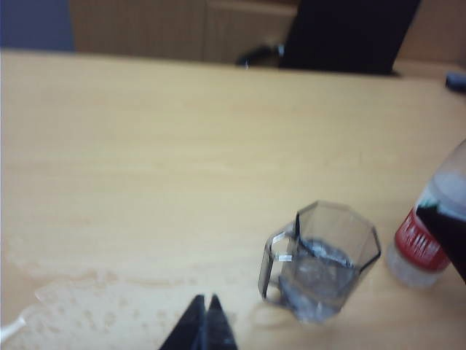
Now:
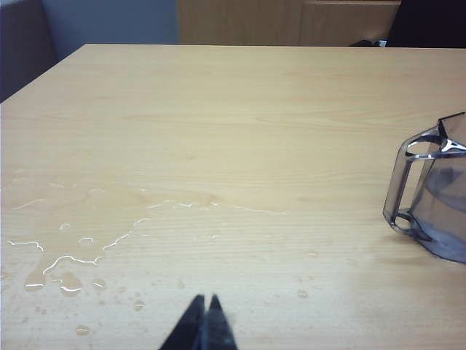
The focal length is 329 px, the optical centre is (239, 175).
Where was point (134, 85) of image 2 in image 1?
[18, 119]
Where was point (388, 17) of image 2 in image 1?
[286, 23]
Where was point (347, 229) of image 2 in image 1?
[231, 297]
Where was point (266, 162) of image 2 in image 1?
[163, 223]
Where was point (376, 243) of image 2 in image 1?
[253, 310]
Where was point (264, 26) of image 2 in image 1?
[168, 24]
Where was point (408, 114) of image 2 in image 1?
[290, 158]
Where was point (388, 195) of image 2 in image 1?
[261, 277]
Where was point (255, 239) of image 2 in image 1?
[149, 321]
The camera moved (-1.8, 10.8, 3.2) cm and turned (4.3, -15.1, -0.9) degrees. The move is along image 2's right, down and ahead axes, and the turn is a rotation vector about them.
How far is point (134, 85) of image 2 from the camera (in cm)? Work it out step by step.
In image 1: (18, 119)
Lens distortion: small
With the camera's turn undone = (18, 119) rotated by (-4.3, 15.1, 0.9) degrees = (129, 147)
Parallax in y = 147 - 85 = 62 px
Pixels from centre = 147 - 175 = -28 px
Depth = (focal length · move down - pixels from centre · move ahead) / parallax = (329 · 10.8 - (-28) · 3.2) / 62 = (3553.2 - (-89.6)) / 62 = 3642.8 / 62 = 58.8 cm
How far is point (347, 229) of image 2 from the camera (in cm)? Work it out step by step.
In image 1: (231, 297)
Lens distortion: small
With the camera's turn undone = (231, 297) rotated by (-4.3, 15.1, 0.9) degrees = (318, 331)
Parallax in y = 331 - 229 = 102 px
Pixels from centre = 331 - 175 = 156 px
Depth = (focal length · move down - pixels from centre · move ahead) / parallax = (329 · 10.8 - 156 · 3.2) / 102 = (3553.2 - 499.2) / 102 = 3054 / 102 = 29.9 cm
